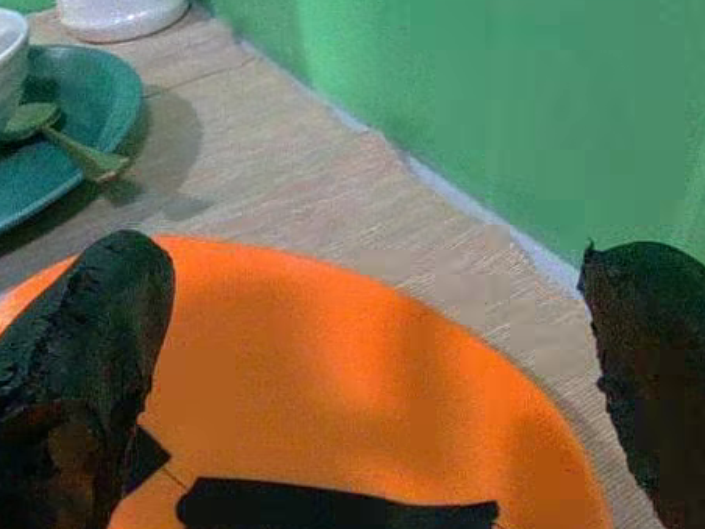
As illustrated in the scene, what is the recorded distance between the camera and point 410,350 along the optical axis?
0.213 meters

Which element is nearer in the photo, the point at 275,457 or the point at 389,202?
the point at 275,457

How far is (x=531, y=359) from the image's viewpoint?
0.214 meters

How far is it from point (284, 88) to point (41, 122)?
139 millimetres

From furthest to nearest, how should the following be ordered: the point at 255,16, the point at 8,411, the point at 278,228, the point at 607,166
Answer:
the point at 255,16
the point at 278,228
the point at 607,166
the point at 8,411

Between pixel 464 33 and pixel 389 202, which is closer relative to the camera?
pixel 464 33

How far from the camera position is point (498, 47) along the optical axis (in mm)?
223

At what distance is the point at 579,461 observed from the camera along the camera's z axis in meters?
0.177

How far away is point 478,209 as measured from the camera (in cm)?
27.6

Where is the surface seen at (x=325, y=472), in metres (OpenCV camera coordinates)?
(-0.008, 0.061, 0.190)

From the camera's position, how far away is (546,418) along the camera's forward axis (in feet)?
0.614

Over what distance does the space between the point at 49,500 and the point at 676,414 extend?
7.0 centimetres

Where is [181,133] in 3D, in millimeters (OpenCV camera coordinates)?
(-96, -74, 350)

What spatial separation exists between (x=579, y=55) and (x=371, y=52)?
0.414 ft

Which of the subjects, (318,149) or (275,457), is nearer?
(275,457)

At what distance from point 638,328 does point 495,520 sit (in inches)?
4.18

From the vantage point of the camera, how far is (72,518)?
0.069m

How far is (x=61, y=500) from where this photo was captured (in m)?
0.067

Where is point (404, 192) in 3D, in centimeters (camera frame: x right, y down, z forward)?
(2.4, -3.3, 28.9)

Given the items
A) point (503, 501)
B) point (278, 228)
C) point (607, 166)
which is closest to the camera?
point (503, 501)

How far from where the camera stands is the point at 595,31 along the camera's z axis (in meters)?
0.185

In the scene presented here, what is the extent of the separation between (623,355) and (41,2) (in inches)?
22.18

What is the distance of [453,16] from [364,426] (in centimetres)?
15.3
